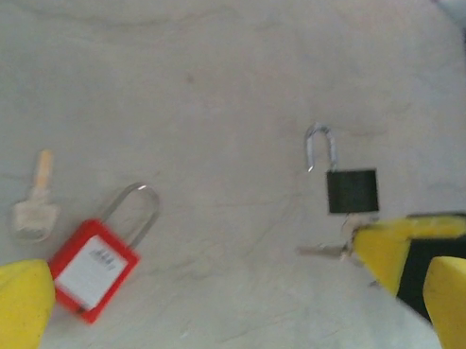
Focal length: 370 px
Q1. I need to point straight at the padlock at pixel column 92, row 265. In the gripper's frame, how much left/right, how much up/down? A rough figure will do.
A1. Go 81 millimeters left and 83 millimeters down.

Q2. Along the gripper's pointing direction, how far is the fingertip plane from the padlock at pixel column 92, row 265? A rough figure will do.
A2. 88 millimeters ahead.

